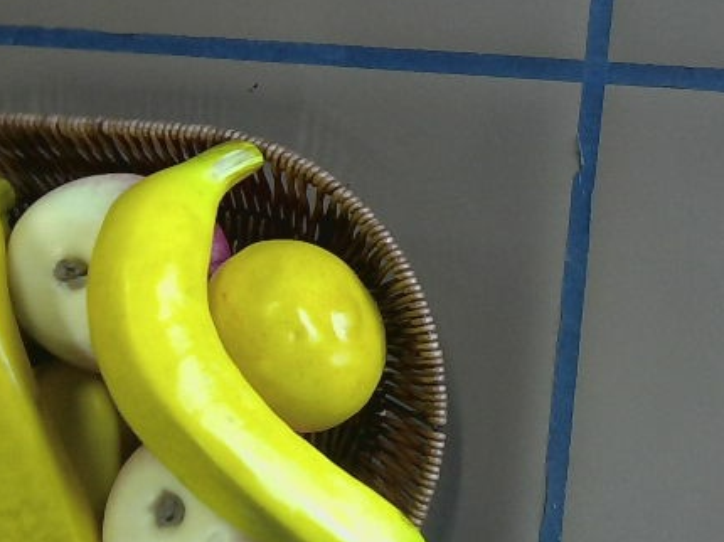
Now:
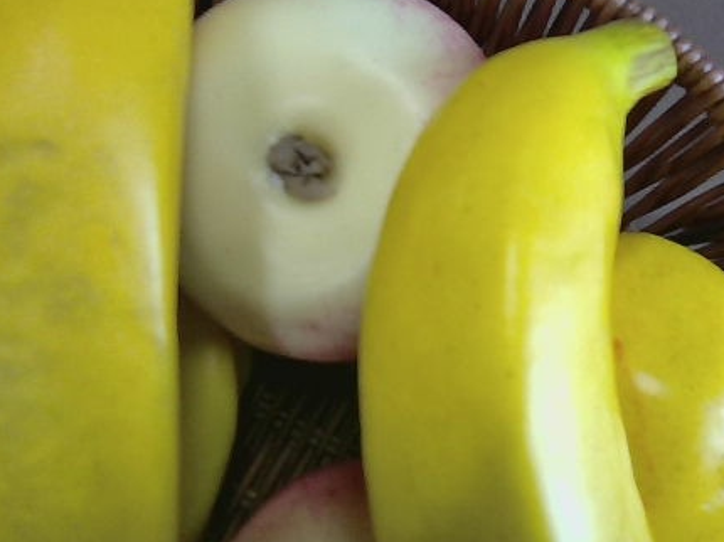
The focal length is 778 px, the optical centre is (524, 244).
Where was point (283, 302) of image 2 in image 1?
[85, 337]
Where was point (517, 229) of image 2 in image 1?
[123, 258]
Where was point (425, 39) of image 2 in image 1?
[108, 194]
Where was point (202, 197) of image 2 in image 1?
[33, 304]
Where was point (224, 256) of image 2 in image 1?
[52, 327]
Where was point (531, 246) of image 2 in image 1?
[129, 263]
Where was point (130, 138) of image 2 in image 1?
out of view
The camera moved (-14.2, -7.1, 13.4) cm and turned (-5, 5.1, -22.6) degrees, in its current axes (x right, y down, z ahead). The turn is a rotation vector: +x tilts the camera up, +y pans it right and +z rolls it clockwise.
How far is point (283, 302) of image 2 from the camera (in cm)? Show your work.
In image 1: (85, 337)
Lens distortion: small
With the camera's turn undone = (85, 337) rotated by (5, -5.1, 22.6) degrees = (0, 74)
Shift in x = 0 − 283 = -283 px
Pixels from centre = 0 − 524 = -524 px
Depth = (focal length × move right − pixels from centre × move ahead) ÷ shift = (778 × (-14.2) − (-524) × 13.4) ÷ (-283) = (-11047.6 − (-7021.6)) ÷ (-283) = -4026 ÷ (-283) = 14.2 cm
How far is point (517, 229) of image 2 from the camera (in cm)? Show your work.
In image 1: (123, 258)
Lens distortion: small
With the camera's turn undone = (123, 258) rotated by (5, -5.1, 22.6) degrees = (69, 11)
Shift in x = 69 − 517 = -448 px
Pixels from centre = 69 − 524 = -455 px
Depth = (focal length × move right − pixels from centre × move ahead) ÷ shift = (778 × (-14.2) − (-455) × 13.4) ÷ (-448) = (-11047.6 − (-6097)) ÷ (-448) = -4950.6 ÷ (-448) = 11.1 cm
